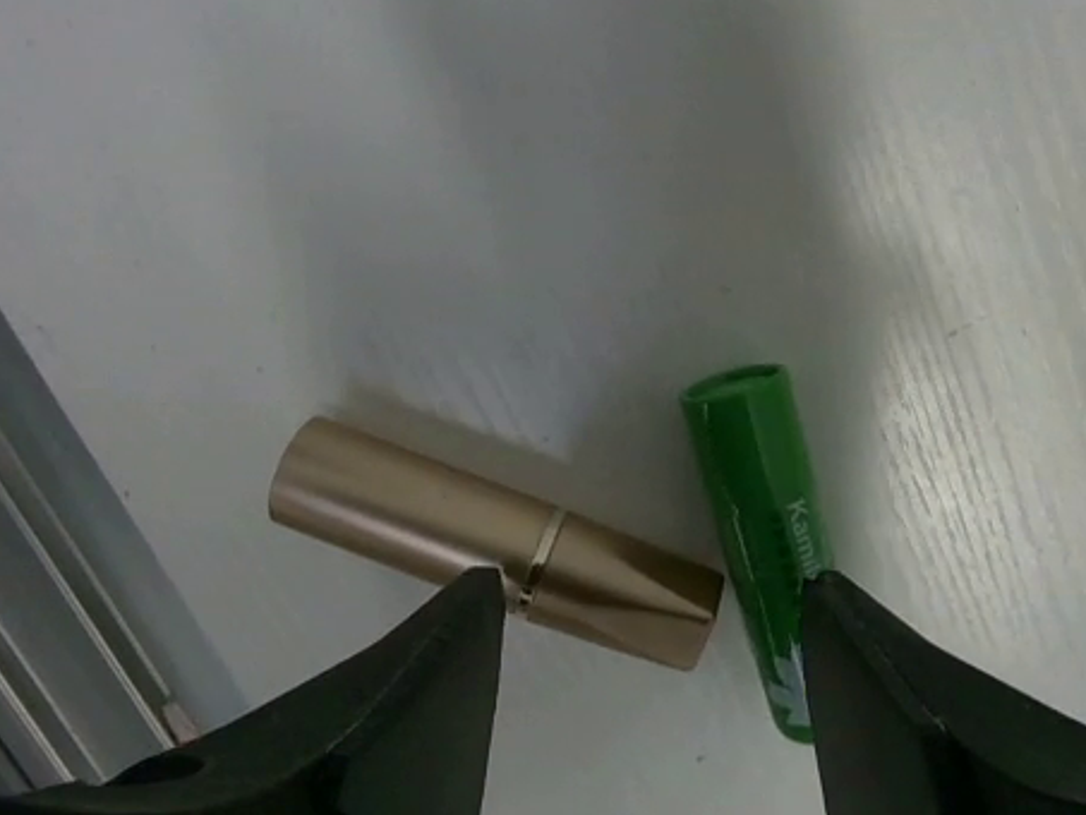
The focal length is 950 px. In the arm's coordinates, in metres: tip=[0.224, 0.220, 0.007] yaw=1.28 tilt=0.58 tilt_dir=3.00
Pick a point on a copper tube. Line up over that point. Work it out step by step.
Copper tube: at (353, 490)
Where the gripper would land: (659, 547)
Error right in the picture ≈ -0.053 m
Error up in the picture ≈ 0.010 m
Picture right, in the arm's axes = (cos(yaw), sin(yaw)) = (cos(1.28), sin(1.28)) = (0.287, 0.958)
Picture up, in the arm's axes = (-sin(yaw), cos(yaw)) = (-0.958, 0.287)
Move = error right × picture right + error up × picture up = -0.053 × (0.287, 0.958) + 0.010 × (-0.958, 0.287) = (-0.025, -0.048) m
Goal = tip + move = (0.224, 0.220) + (-0.025, -0.048) = (0.199, 0.172) m
Length of the move = √((-0.025)² + (-0.048)²) = 0.054 m
Lined up before moving (within 0.02 m)? 0.054 ≥ 0.02, so no
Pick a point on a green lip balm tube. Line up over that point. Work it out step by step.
Green lip balm tube: at (741, 418)
Where the gripper would land: (659, 547)
Error right in the picture ≈ 0.013 m
Error up in the picture ≈ 0.025 m
Picture right, in the arm's axes = (cos(yaw), sin(yaw)) = (cos(1.28), sin(1.28)) = (0.287, 0.958)
Picture up, in the arm's axes = (-sin(yaw), cos(yaw)) = (-0.958, 0.287)
Move = error right × picture right + error up × picture up = 0.013 × (0.287, 0.958) + 0.025 × (-0.958, 0.287) = (-0.020, 0.020) m
Goal = tip + move = (0.224, 0.220) + (-0.020, 0.020) = (0.204, 0.240) m
Length of the move = √((-0.020)² + 0.020²) = 0.028 m
Lined up before moving (within 0.02 m)? 0.028 ≥ 0.02, so no
